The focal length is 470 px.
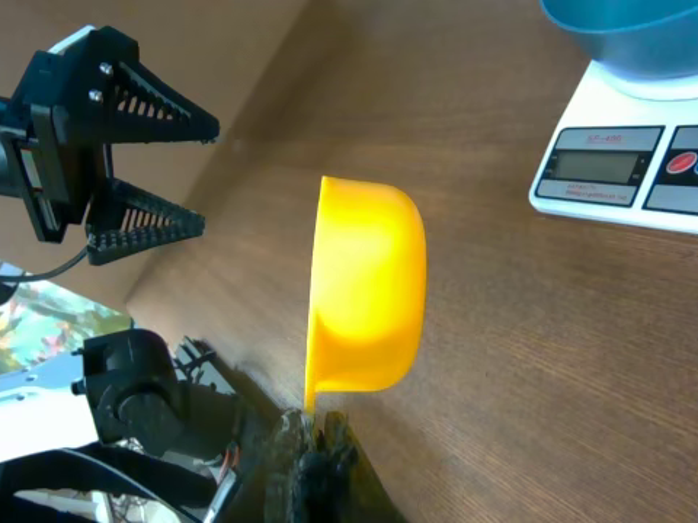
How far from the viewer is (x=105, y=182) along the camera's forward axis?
1.036ft

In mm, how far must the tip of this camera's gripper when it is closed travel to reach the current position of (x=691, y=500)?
230

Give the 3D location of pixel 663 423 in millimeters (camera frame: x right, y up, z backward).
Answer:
(162, -84, -252)

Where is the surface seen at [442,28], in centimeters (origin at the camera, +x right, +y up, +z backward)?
(11.1, 28.0, -57.0)

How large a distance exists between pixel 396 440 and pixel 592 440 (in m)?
0.134

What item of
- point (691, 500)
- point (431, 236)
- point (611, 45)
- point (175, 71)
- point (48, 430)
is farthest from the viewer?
point (175, 71)

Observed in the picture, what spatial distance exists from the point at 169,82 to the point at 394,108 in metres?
0.517

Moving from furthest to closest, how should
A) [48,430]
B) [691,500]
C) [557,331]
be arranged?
1. [48,430]
2. [557,331]
3. [691,500]

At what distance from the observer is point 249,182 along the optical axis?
745 mm

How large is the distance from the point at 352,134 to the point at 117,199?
0.344m

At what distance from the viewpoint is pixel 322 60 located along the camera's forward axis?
0.776 meters

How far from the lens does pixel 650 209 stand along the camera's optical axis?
0.292 metres

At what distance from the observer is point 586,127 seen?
0.342 metres

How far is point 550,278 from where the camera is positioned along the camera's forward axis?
1.087 feet

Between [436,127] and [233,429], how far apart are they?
354 mm

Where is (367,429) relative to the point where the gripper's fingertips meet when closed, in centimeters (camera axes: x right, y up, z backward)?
(2.0, -9.8, -28.0)

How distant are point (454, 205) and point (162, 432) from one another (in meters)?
0.307

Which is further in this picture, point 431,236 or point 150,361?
point 431,236

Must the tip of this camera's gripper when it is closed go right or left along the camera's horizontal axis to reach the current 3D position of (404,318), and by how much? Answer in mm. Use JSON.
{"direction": "right", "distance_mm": 18}

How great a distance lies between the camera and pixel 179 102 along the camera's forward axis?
251mm

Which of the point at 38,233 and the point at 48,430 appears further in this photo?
the point at 48,430

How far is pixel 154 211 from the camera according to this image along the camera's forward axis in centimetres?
32.7

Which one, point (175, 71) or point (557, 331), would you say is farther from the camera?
point (175, 71)

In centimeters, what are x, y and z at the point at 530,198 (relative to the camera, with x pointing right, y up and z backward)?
(13.2, 4.7, -35.5)

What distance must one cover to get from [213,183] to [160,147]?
0.442 ft

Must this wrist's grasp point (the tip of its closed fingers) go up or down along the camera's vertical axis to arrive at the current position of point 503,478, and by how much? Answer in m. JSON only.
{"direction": "down", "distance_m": 0.097}

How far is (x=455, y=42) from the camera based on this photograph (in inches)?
21.21
